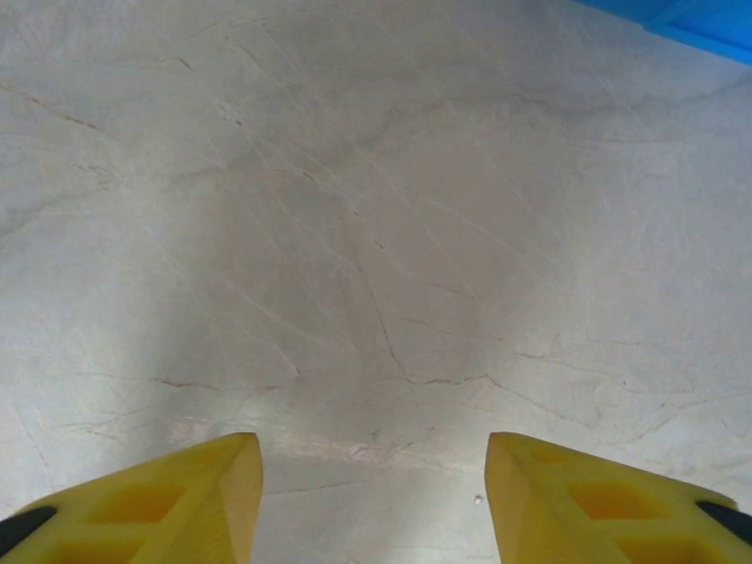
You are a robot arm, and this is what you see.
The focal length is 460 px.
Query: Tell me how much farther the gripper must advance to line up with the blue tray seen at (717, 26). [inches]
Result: 4.3 inches
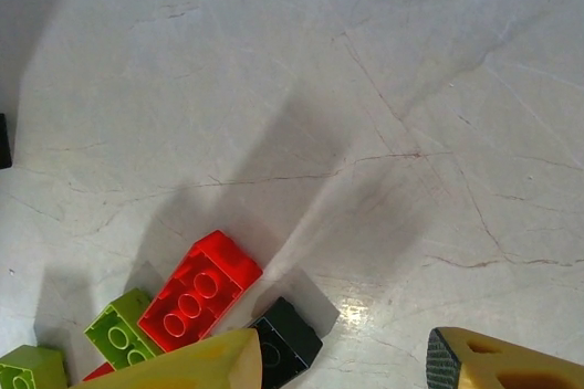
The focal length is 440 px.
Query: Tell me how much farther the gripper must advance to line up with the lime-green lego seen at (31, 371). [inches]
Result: 4.5 inches
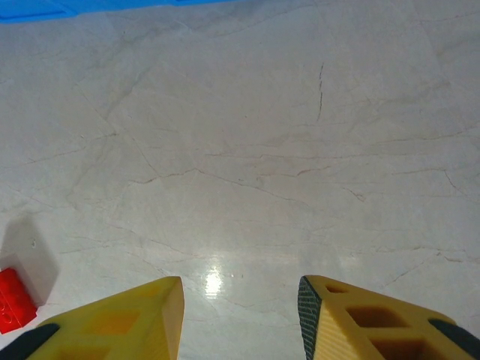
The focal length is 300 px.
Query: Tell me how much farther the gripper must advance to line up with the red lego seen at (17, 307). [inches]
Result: 6.1 inches
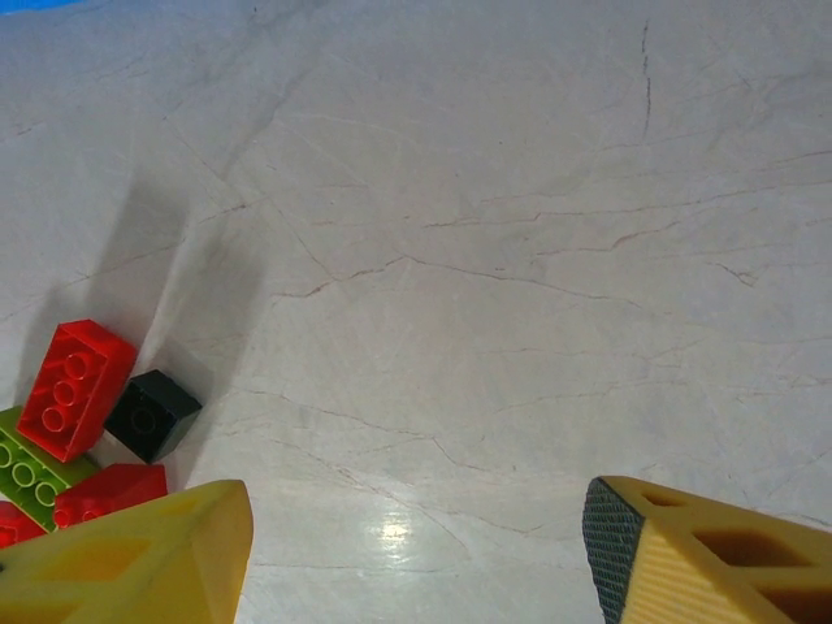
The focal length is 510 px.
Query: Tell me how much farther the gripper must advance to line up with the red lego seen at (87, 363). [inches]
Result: 5.6 inches
